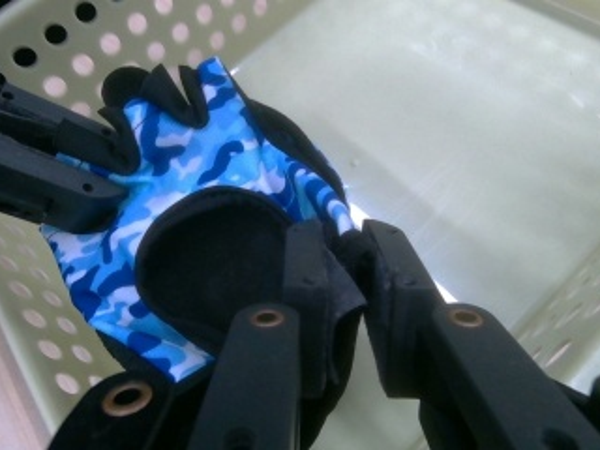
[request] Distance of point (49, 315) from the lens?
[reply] 16 centimeters
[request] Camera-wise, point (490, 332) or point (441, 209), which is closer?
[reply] Point (490, 332)
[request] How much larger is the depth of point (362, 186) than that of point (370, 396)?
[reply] 3 centimeters
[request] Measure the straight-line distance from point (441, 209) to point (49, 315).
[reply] 16 centimeters
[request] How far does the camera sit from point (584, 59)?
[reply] 19 centimeters
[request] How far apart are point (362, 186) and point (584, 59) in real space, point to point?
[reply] 12 centimeters
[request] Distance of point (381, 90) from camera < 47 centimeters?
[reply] Yes
